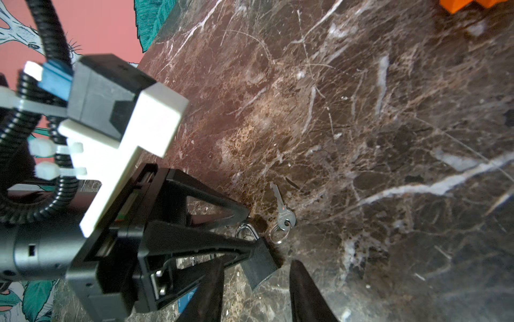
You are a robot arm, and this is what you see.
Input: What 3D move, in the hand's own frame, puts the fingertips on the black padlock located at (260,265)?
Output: 0.6 cm to the right; 5.1 cm down; 4.0 cm forward
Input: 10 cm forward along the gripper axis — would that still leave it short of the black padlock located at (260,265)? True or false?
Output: false
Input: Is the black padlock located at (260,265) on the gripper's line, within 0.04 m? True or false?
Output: false
